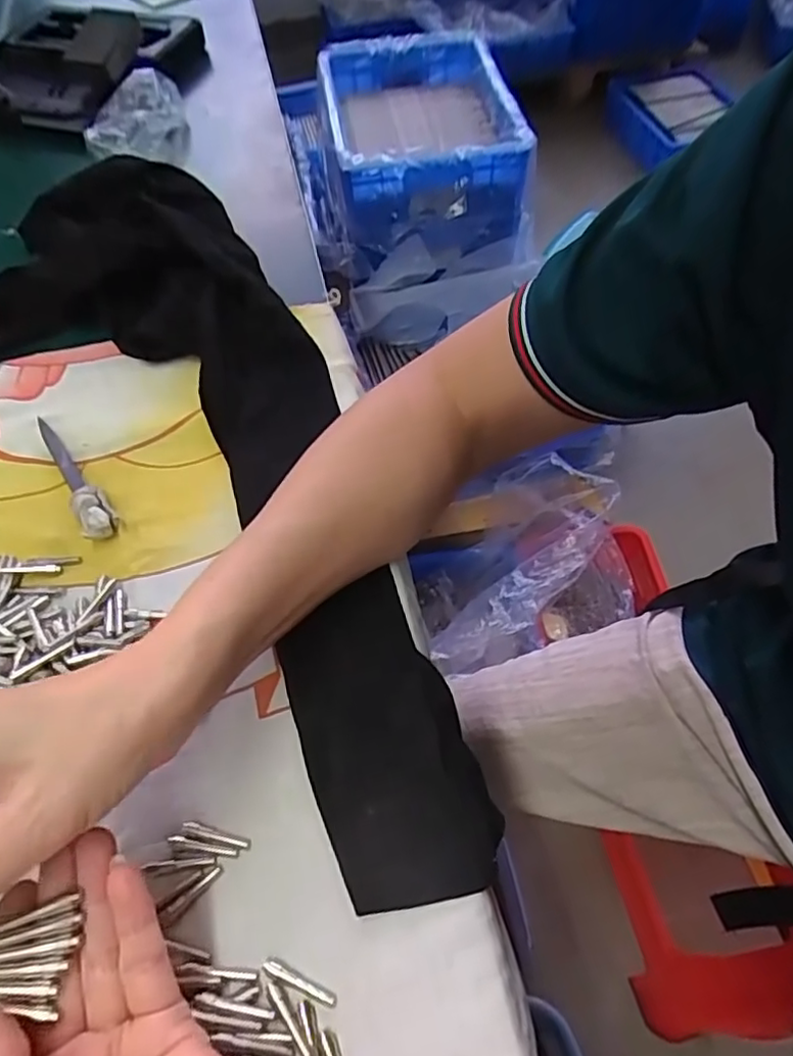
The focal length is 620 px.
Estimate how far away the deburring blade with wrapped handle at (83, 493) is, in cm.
36.1
